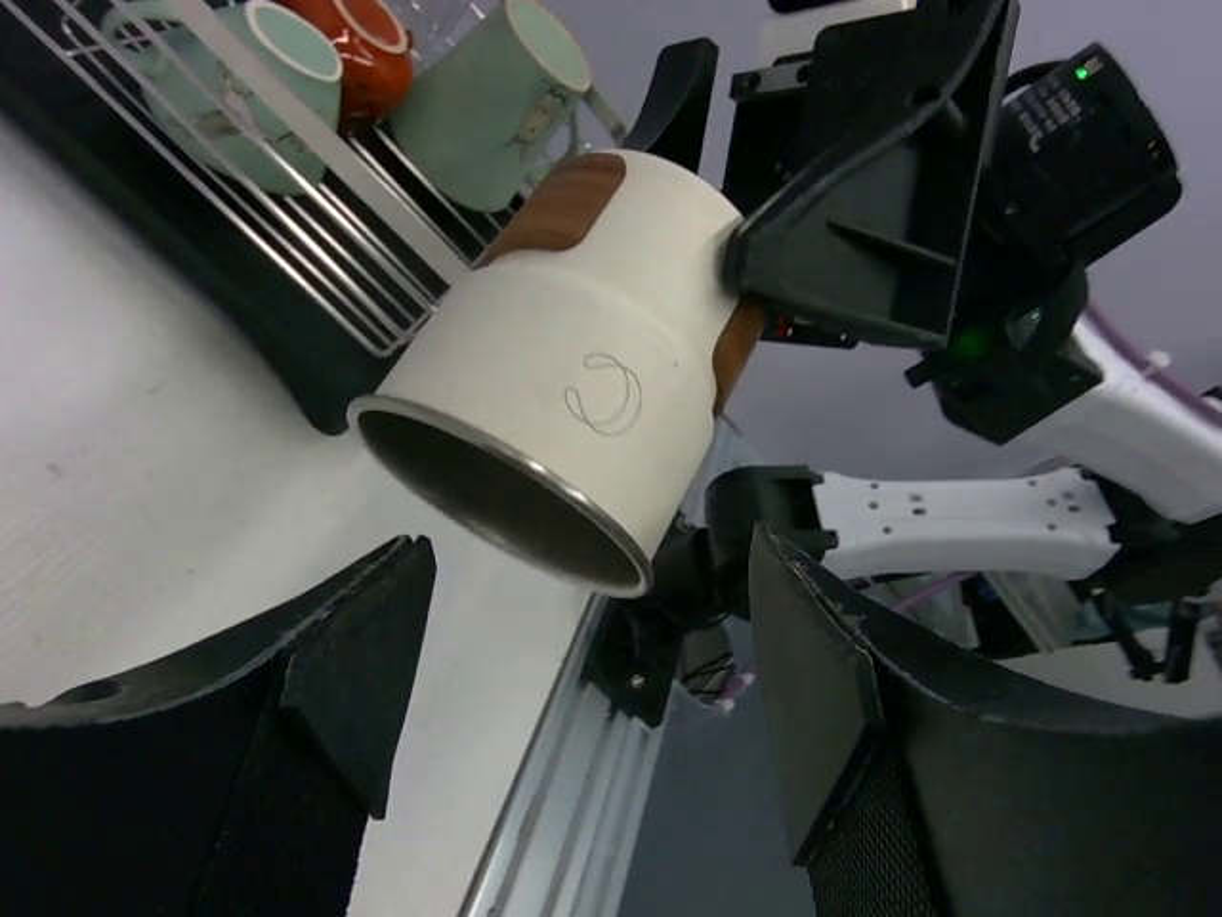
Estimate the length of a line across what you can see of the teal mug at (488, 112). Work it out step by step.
True size ~ 13.3 cm
Edge pixels: (410, 159), (583, 57)
Size in the image = sqrt((583 - 410)**2 + (159 - 57)**2) = 201 px
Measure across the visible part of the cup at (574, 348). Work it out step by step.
True size ~ 10.3 cm
Edge pixels: (481, 535), (667, 162)
Size in the image = sqrt((667 - 481)**2 + (535 - 162)**2) = 417 px
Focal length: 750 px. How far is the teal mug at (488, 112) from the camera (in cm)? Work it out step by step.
Distance = focal length * true size / size in the image = 750 * 13.3 / 201 = 49.6 cm
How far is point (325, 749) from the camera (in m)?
0.097
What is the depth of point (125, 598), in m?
0.308
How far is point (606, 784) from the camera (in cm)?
45.2
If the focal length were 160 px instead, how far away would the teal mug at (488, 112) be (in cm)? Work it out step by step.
Distance = focal length * true size / size in the image = 160 * 13.3 / 201 = 10.6 cm
